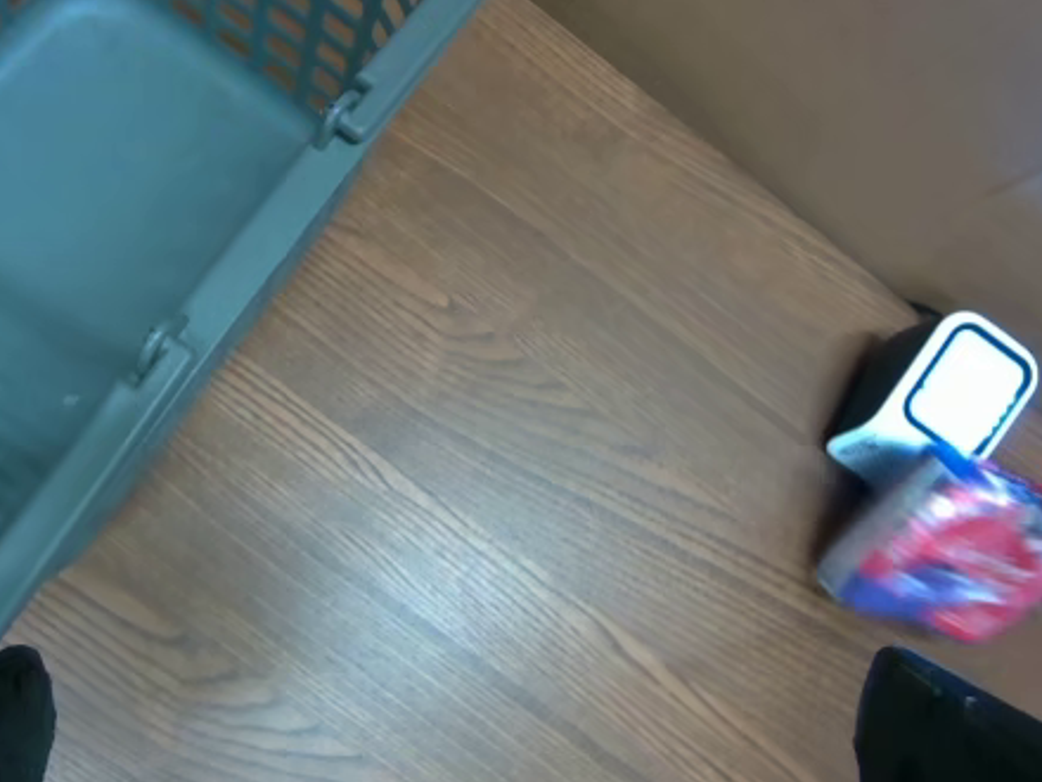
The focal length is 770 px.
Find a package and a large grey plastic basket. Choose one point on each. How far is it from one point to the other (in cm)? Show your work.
Package: pixel (950, 558), depth ≈ 51.2 cm
Large grey plastic basket: pixel (62, 159), depth ≈ 49.6 cm
Difference in the image plane ≈ 64.3 cm
Depth difference = 51.2 - 49.6 = 1.6 cm
Distance = √(difference in the image plane² + depth difference²) = √(64.3² + 1.6²) = 64.3 cm
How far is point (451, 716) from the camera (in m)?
0.499
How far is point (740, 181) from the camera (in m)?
0.636
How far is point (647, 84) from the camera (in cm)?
63.0
